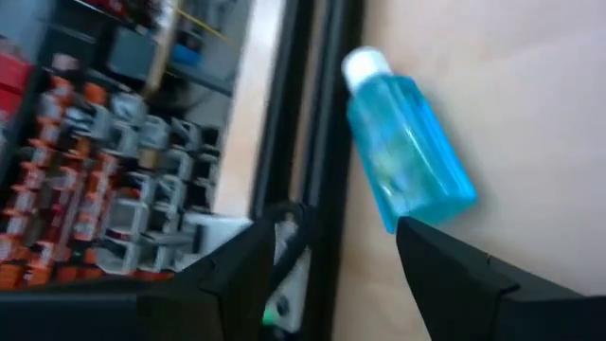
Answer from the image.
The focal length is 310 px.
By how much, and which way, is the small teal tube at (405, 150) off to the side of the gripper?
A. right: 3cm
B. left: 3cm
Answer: A
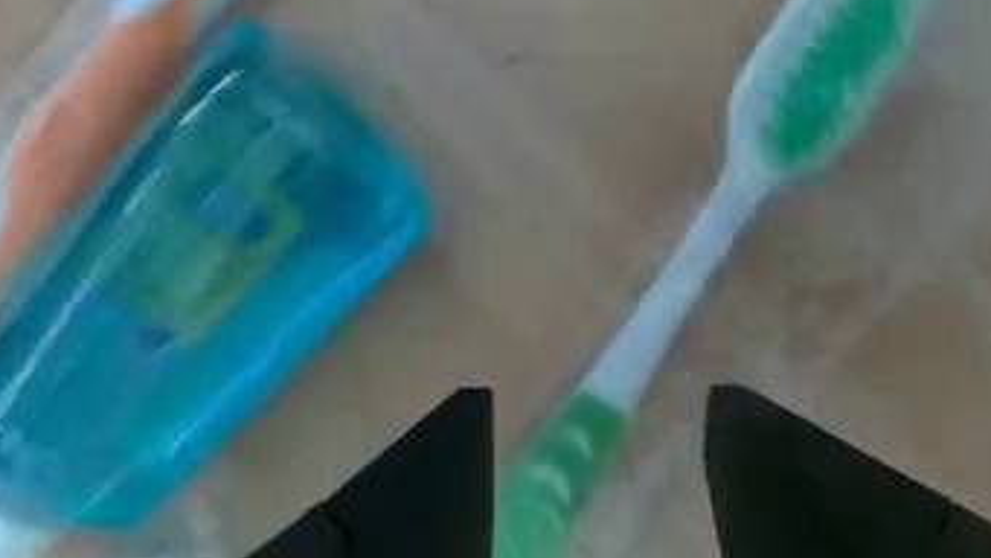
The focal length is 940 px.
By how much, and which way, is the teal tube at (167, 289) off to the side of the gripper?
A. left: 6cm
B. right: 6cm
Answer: A
